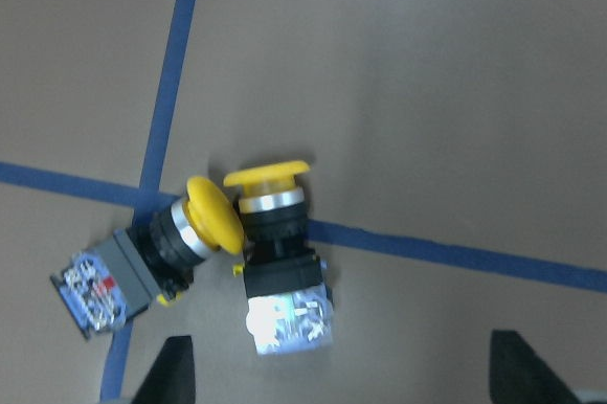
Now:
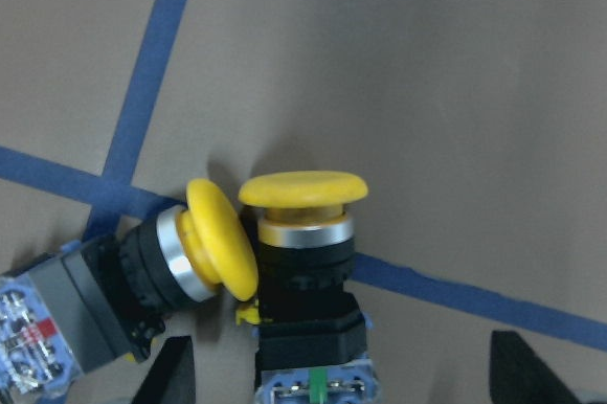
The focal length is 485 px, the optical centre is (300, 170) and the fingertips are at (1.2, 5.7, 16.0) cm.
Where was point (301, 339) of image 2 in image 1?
[272, 274]
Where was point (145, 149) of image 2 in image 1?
[166, 165]
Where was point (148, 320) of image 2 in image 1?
[174, 277]
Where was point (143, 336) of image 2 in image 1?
[171, 288]
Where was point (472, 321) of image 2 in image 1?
[412, 264]
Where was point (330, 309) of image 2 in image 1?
[291, 252]
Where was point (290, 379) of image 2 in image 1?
[269, 304]
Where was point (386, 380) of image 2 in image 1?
[349, 311]
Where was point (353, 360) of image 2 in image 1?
[311, 286]
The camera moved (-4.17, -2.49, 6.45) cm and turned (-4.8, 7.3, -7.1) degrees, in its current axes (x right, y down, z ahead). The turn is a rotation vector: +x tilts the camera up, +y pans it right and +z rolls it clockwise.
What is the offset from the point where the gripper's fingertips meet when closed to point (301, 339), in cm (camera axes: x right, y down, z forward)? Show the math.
In image 1: (272, 274)
Lens distortion: small
With the camera's turn undone = (272, 274) rotated by (4.8, -7.3, 7.1) degrees = (200, 226)
Shift in y = 226 - 339 = -113 px
Pixels from centre = 226 - 170 = 56 px
Depth = (focal length * move down - pixels from centre * move ahead) / shift = (485 * (-2.49) - 56 * 6.45) / (-113) = (-1207.65 - 361.2) / (-113) = -1568.85 / (-113) = 13.9 cm
Right of the camera = (x - centre x) * depth / focal length = (301 - 300) * 13.9 / 485 = 0.0 cm
Down from the camera = (y - centre y) * depth / focal length = (339 - 170) * 13.9 / 485 = 4.8 cm
Offset = (right, down, depth) - fingertips = (0.0, 4.8, 13.9) - (1.2, 5.7, 16.0) = (-1.2, -0.9, -2.1) cm
Is that point where the fingertips would close? maybe
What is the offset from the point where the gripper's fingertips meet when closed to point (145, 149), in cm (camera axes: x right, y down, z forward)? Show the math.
In image 1: (166, 165)
Lens distortion: small
With the camera's turn undone = (166, 165) rotated by (4.8, -7.3, 7.1) degrees = (100, 102)
Shift in y = 102 - 149 = -47 px
Pixels from centre = 102 - 170 = -68 px
Depth = (focal length * move down - pixels from centre * move ahead) / shift = (485 * (-2.49) - (-68) * 6.45) / (-47) = (-1207.65 - (-438.6)) / (-47) = -769.05 / (-47) = 16.4 cm
Right of the camera = (x - centre x) * depth / focal length = (145 - 300) * 16.4 / 485 = -5.2 cm
Down from the camera = (y - centre y) * depth / focal length = (149 - 170) * 16.4 / 485 = -0.7 cm
Offset = (right, down, depth) - fingertips = (-5.2, -0.7, 16.4) - (1.2, 5.7, 16.0) = (-6.4, -6.4, 0.4) cm
Is that point where the fingertips would close? no
